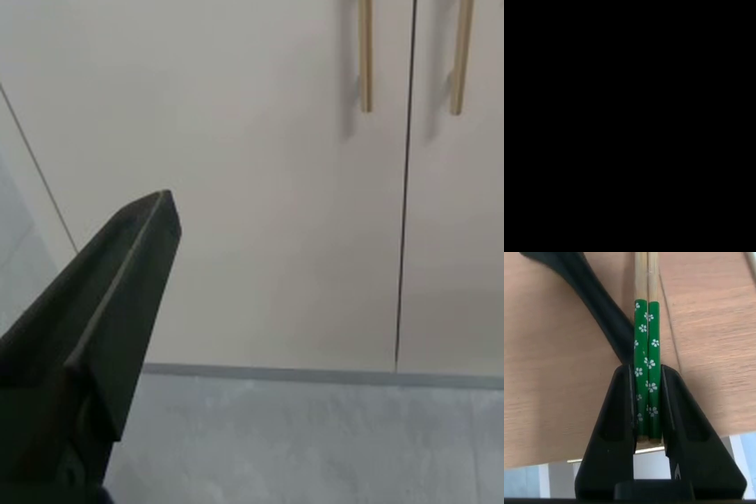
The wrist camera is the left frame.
nearest pick (point (410, 126), point (476, 248)) = point (410, 126)
distance the cabinet doors at (230, 171) to point (444, 102) = 23.1 centimetres
the cabinet doors at (230, 171) z-depth = 61.3 centimetres
point (120, 5) distance to camera = 51.0 centimetres
point (357, 157) depth from viewpoint = 56.8 centimetres
